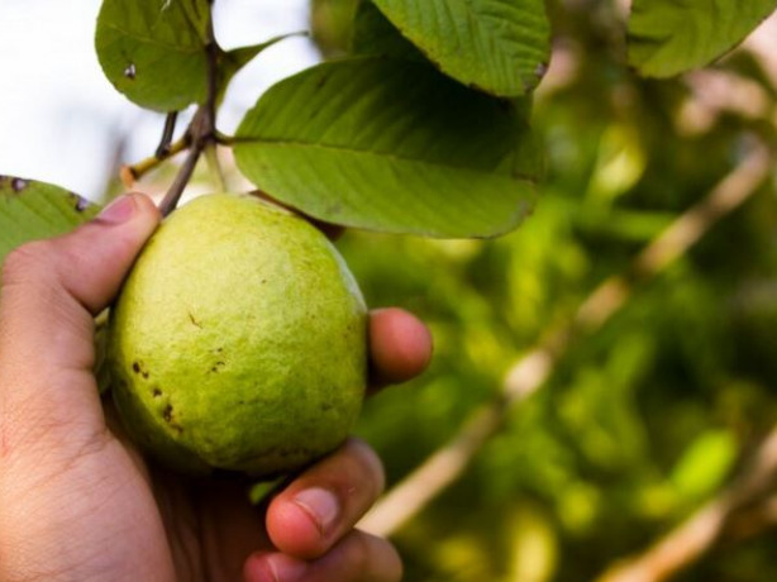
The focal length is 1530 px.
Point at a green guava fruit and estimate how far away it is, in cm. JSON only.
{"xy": [238, 340], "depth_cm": 35.8}
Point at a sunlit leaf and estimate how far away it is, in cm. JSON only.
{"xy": [392, 149], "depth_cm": 39.5}
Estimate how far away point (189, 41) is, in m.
0.378
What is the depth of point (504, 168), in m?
0.394
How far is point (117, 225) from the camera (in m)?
0.382
